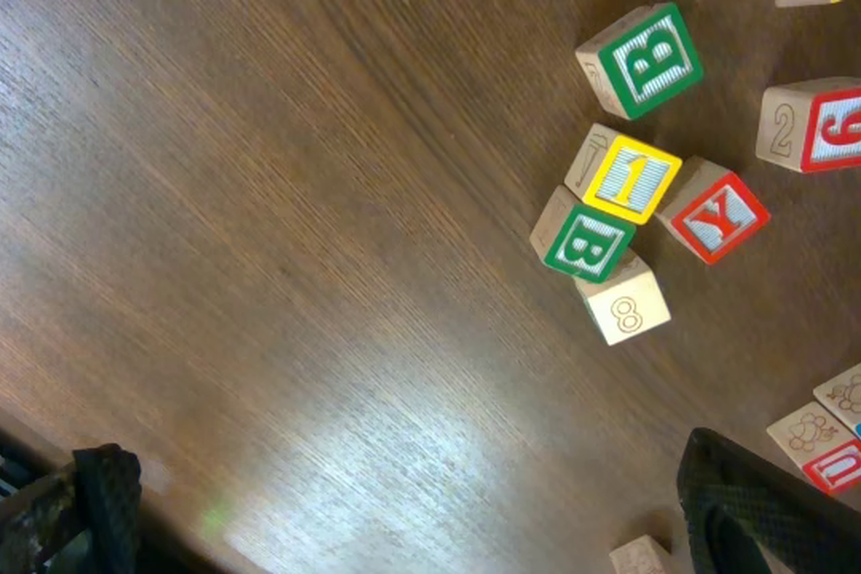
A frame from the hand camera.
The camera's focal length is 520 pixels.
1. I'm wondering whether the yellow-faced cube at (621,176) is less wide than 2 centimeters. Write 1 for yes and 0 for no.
0
